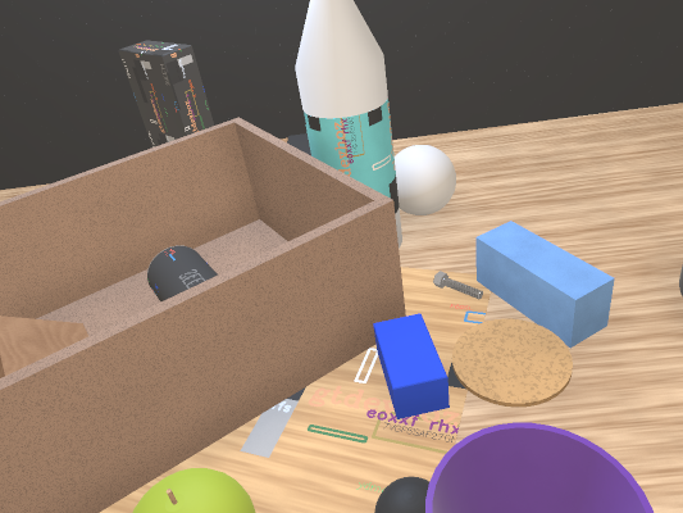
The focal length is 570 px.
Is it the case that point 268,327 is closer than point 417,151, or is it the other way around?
point 268,327

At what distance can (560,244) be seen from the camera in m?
0.54

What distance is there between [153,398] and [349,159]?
250mm

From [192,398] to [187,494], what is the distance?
0.09 metres

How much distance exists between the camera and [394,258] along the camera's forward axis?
0.43 meters

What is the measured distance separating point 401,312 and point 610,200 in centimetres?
27.9

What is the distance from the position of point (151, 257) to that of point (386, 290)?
279 mm

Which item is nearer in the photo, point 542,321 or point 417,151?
point 542,321

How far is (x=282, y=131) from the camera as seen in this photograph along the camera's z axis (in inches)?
35.00

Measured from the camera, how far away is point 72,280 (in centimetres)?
55.8

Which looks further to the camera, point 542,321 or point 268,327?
point 542,321

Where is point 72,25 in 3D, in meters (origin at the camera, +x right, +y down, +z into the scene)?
(-0.379, -0.326, 0.802)

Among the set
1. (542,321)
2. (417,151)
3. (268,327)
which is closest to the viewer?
(268,327)

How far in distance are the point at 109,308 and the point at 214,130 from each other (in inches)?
7.96

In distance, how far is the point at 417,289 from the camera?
1.677 feet

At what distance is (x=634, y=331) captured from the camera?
0.43m

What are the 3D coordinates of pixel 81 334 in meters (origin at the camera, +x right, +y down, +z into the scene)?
(-0.195, 0.058, 0.432)

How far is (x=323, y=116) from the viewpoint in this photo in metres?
0.47

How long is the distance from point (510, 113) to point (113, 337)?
718 millimetres

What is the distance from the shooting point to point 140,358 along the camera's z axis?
34.3cm

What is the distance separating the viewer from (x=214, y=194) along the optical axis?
60.5 centimetres

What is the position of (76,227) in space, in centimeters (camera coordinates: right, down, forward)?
(-24.9, -2.7, 53.9)

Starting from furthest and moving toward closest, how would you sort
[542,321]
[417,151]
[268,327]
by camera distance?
1. [417,151]
2. [542,321]
3. [268,327]
